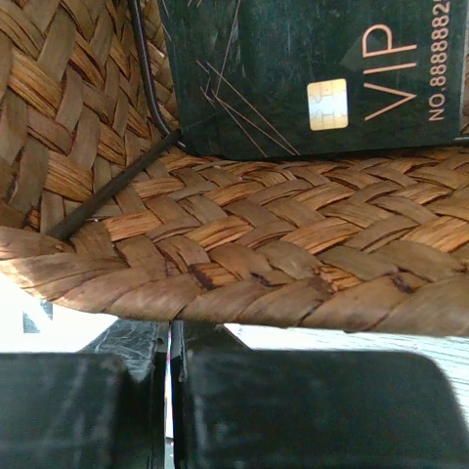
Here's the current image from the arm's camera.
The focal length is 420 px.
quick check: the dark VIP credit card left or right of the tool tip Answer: Right for the dark VIP credit card.
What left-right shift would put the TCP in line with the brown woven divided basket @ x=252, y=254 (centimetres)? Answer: Close to 1.4 centimetres right.
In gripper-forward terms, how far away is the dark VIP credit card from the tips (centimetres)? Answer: Around 0.8 centimetres to go.
